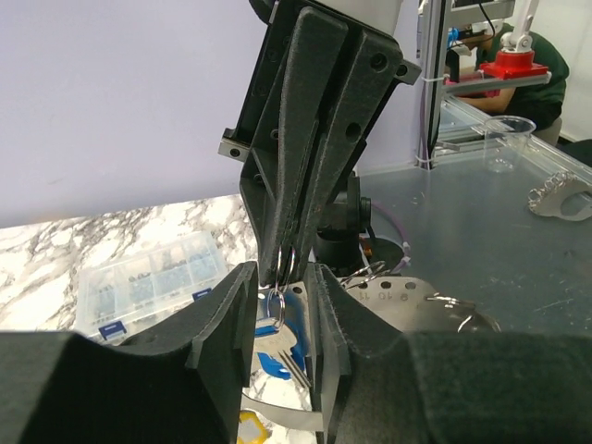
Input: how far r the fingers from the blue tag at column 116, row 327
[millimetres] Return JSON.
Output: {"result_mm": 393}
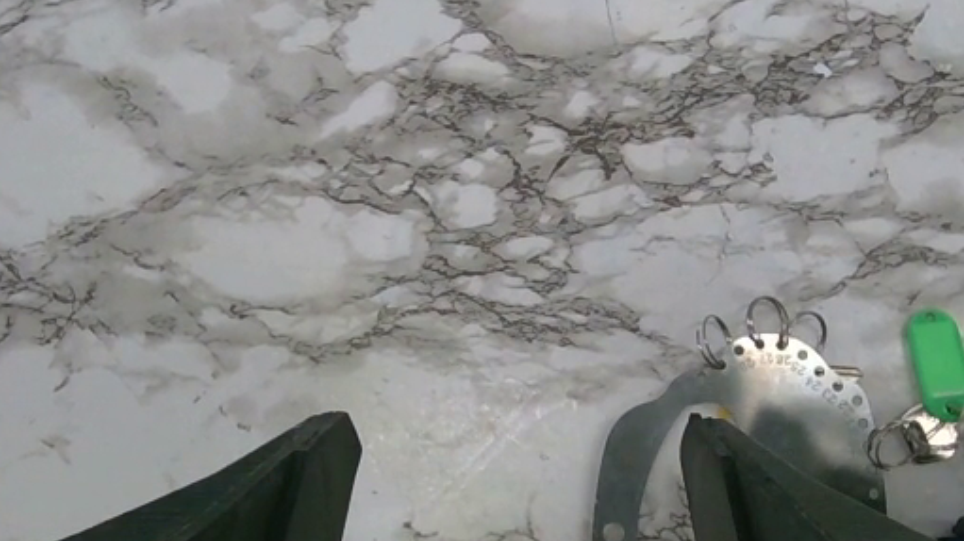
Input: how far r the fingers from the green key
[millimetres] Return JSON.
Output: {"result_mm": 236}
